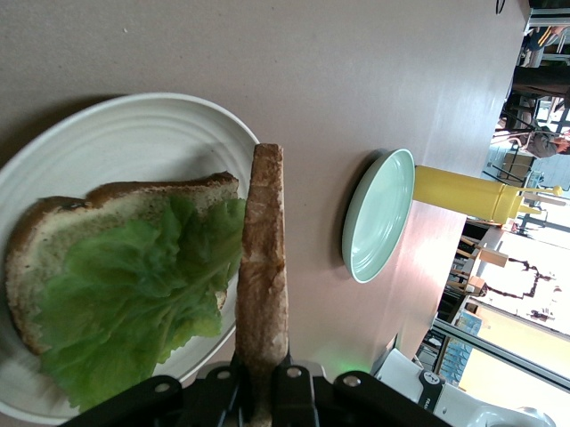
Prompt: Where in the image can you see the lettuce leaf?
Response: [134, 294]

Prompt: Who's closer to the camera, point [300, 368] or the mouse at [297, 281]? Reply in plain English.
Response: This image doesn't seem to have a mouse in it.

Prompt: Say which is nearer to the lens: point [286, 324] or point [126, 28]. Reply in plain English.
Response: Going with point [286, 324].

